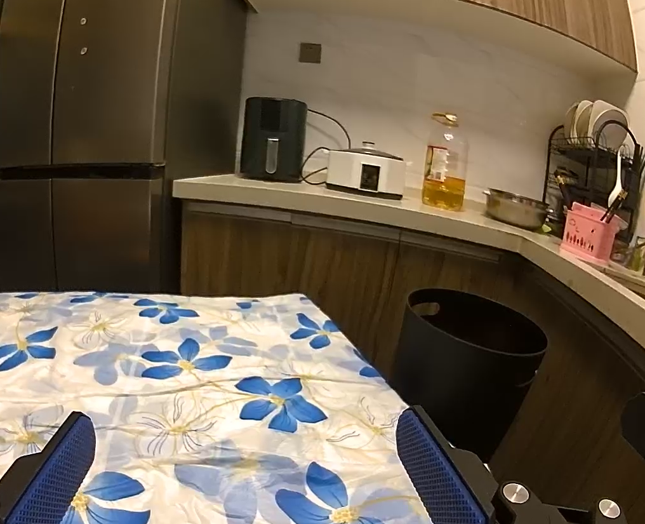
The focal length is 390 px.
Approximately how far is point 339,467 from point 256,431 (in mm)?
81

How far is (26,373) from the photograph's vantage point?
312 millimetres

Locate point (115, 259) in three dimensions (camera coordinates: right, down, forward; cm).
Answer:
(-57.3, -1.8, 97.2)

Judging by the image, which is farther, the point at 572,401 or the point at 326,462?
the point at 572,401

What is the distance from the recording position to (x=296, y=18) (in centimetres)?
139.7

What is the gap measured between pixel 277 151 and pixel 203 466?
1134 mm

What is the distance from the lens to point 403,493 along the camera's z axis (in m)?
0.28

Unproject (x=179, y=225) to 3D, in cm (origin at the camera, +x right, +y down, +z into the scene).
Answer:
(-41.6, -11.4, 108.9)

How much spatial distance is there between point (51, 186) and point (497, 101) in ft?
5.46

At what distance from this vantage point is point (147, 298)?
56.5 centimetres

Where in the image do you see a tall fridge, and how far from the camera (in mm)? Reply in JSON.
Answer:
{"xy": [86, 95], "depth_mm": 853}

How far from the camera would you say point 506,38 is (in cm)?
123.3

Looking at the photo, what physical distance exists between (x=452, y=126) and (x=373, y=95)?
36.1 centimetres

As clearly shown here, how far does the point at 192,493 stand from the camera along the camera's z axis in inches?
9.47

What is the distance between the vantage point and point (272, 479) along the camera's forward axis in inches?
10.73

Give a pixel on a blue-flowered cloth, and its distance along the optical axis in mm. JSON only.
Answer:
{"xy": [123, 387], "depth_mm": 337}

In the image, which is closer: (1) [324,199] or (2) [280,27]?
(1) [324,199]

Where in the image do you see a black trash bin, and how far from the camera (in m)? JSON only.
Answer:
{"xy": [472, 363], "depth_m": 0.422}

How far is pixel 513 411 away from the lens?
463mm
